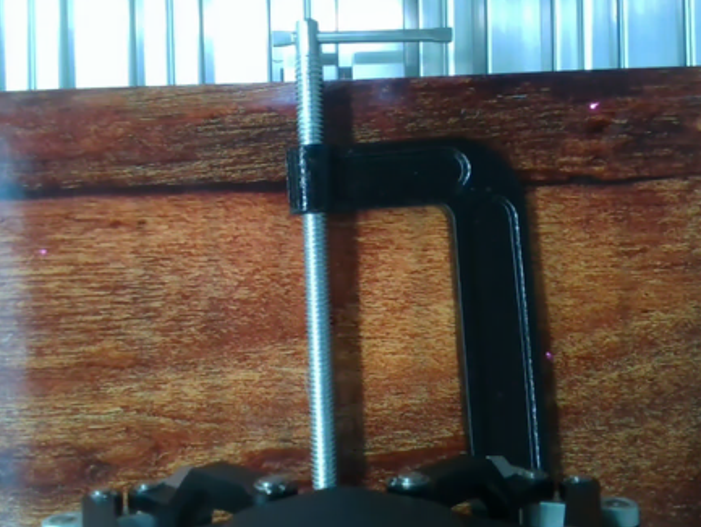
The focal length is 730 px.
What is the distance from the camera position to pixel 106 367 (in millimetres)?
424

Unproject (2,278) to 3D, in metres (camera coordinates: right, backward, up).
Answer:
(-0.200, -0.423, -0.008)

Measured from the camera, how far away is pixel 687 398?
429 millimetres

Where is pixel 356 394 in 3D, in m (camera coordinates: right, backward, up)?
(0.004, -0.427, -0.077)

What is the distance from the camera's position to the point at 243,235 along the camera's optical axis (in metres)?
0.426

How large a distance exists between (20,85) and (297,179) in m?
0.172

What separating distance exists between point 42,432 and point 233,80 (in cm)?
23.1

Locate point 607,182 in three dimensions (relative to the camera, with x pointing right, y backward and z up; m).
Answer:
(0.151, -0.428, 0.047)

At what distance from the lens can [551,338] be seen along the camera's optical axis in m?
0.427

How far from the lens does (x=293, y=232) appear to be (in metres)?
0.427

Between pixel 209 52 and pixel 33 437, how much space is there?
0.244 metres

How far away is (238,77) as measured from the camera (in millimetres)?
429

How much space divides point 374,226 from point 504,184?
78 mm

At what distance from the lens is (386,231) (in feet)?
1.399

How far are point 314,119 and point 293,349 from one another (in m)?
0.133

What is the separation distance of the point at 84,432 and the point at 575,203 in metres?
0.313

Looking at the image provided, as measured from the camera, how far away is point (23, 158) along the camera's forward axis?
0.423 metres

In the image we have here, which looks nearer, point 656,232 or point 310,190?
point 310,190

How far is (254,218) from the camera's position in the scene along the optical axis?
0.426 meters
